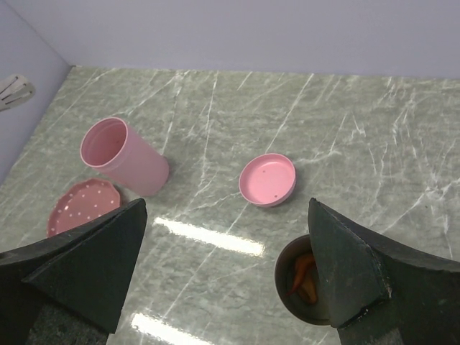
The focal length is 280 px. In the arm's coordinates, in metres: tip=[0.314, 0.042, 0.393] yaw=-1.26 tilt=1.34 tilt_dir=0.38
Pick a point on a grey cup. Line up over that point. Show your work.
Grey cup: at (282, 267)
Spot straight below the gripper: (286, 268)
Gap right in the image: about -0.004 m
Gap up in the image: about 0.000 m
Image right, in the arm's axes = (cos(yaw), sin(yaw)) = (cos(-1.26), sin(-1.26)) = (0.306, -0.952)
Image up, in the arm's axes = (-sin(yaw), cos(yaw)) = (0.952, 0.306)
Move = gap right * image right + gap up * image up = -0.004 * (0.306, -0.952) + 0.000 * (0.952, 0.306) = (-0.001, 0.004) m
New position = tip + move = (0.314, 0.042) + (-0.001, 0.004) = (0.313, 0.046) m
Length of the move = sqrt((-0.001)^2 + 0.004^2) = 0.004 m
Lined up before moving (within 0.02 m)? 0.004 < 0.02, so yes
